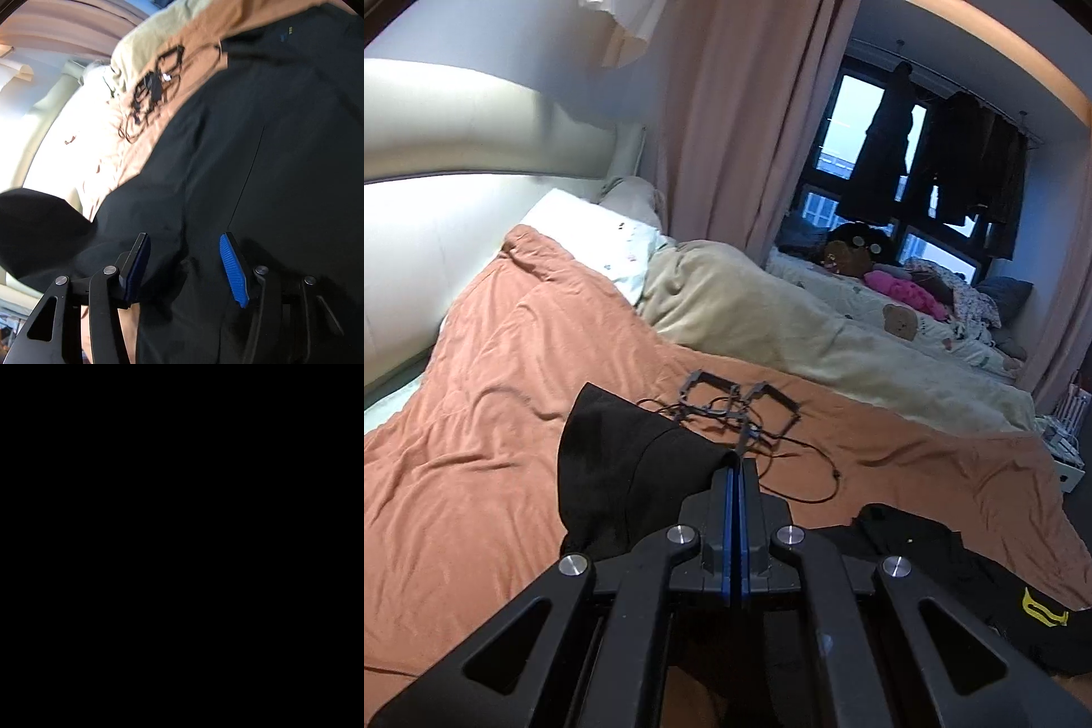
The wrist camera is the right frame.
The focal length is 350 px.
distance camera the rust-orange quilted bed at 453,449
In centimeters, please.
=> 37.8 cm
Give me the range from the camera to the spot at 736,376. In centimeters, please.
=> 71.5 cm
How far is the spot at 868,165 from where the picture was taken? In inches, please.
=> 55.2 in
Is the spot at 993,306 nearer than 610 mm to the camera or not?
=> no
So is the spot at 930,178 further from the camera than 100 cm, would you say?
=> yes
